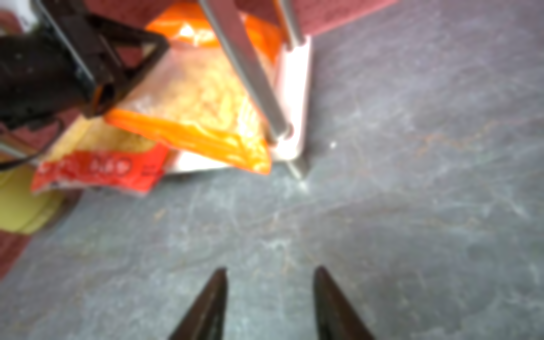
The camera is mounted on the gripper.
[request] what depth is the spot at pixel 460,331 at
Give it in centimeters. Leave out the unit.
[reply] 13.9
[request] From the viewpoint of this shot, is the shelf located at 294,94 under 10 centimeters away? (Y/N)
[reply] N
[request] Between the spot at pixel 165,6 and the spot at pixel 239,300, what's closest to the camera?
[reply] spot at pixel 239,300
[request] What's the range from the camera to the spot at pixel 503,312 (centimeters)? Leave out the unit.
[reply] 13.7
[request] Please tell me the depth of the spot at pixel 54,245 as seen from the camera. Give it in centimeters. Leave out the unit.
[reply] 39.7
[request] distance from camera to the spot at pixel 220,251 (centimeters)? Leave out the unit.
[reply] 24.2
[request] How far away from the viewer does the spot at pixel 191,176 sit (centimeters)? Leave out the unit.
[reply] 33.6
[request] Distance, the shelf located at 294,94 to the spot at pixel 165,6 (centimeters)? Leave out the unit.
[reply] 40.1
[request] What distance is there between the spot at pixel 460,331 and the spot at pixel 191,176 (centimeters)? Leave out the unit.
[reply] 33.1
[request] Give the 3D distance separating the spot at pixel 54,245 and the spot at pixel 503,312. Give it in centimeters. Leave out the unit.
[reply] 62.5
